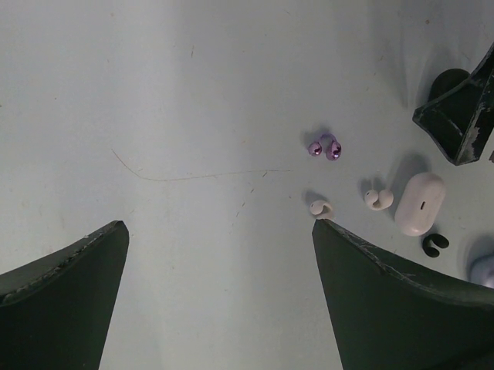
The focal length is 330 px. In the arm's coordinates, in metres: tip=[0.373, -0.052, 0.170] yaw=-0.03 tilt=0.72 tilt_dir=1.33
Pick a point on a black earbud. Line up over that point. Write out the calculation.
Black earbud: at (435, 239)
Where the gripper would land: (190, 177)
Gap right in the picture ≈ 0.265 m
Gap up in the picture ≈ -0.078 m
Picture right, in the arm's axes = (cos(yaw), sin(yaw)) = (cos(-0.03), sin(-0.03)) = (1.000, -0.030)
Picture up, in the arm's axes = (-sin(yaw), cos(yaw)) = (0.030, 1.000)
Move = gap right × picture right + gap up × picture up = 0.265 × (1.000, -0.030) + (-0.078) × (0.030, 1.000) = (0.263, -0.086) m
New position = tip + move = (0.373, -0.052) + (0.263, -0.086) = (0.636, -0.138) m
Length of the move = √(0.263² + (-0.086)²) = 0.277 m
Already lined up (within 0.02 m)? 0.277 ≥ 0.02, so no
